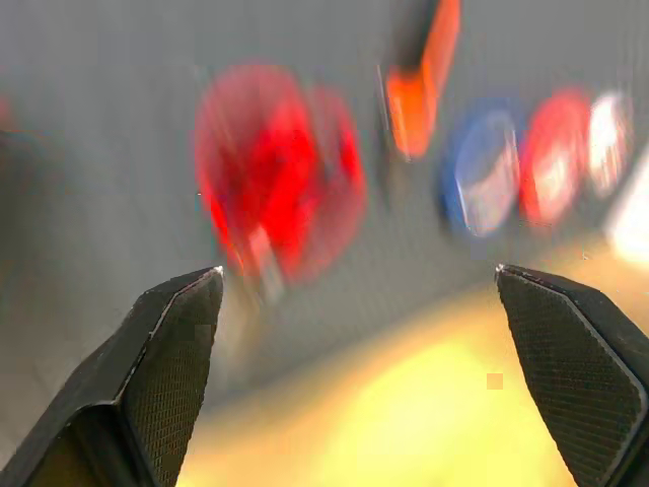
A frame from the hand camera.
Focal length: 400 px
So how far away from us is point [638, 378] in this picture?
A) 9.2 cm B) 5.8 cm C) 3.7 cm
=> B
Now find how far point [337, 67] is from point [137, 203].
A) 26.6 cm B) 8.2 cm C) 14.8 cm
=> C
Now find how far point [121, 100] is from point [575, 311].
A) 36.7 cm B) 12.2 cm C) 21.1 cm
=> C
